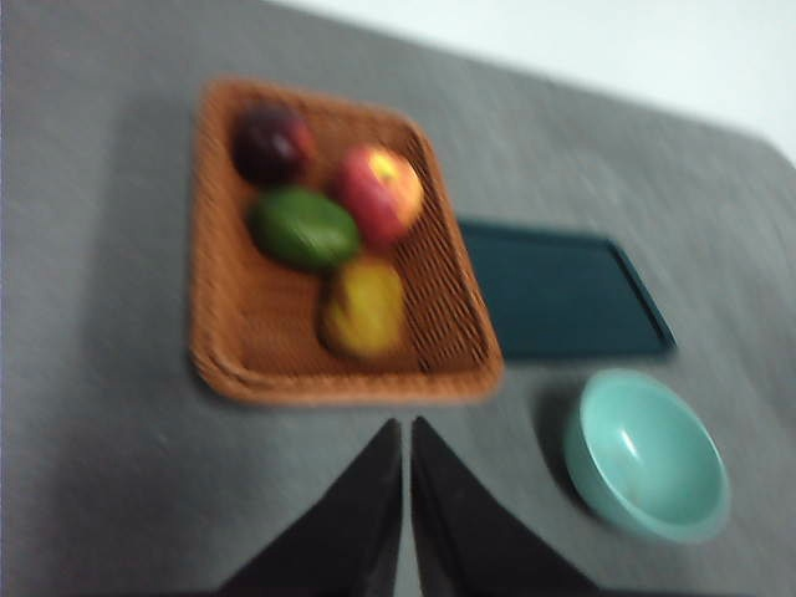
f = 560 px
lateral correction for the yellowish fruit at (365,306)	left
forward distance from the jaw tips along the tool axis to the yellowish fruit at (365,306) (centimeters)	23.7
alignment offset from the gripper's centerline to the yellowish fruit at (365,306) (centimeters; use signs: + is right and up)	(-2.9, -6.2)
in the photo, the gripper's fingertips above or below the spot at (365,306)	below
